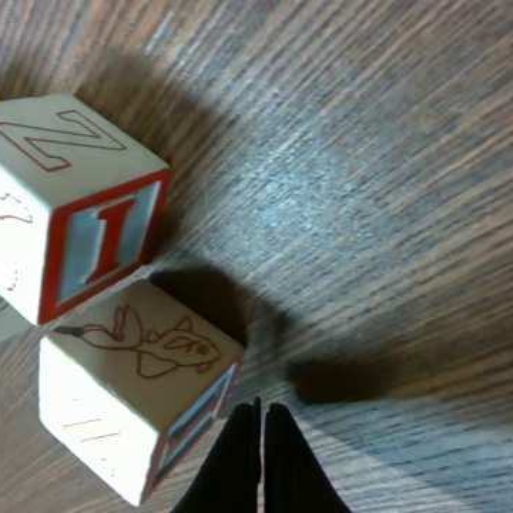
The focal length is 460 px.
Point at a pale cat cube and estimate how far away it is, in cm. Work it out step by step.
Location: (138, 362)
Edge pixels: (69, 448), (190, 310)
Apparent span = √((190 - 69)² + (448 - 310)²) = 184 px
True span ≈ 3.7 cm
Depth = focal length × true span / apparent span = 460 × 3.7 / 184 = 9.2 cm
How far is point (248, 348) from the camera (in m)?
0.103
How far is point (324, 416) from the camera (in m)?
0.099
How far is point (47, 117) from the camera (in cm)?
8.8
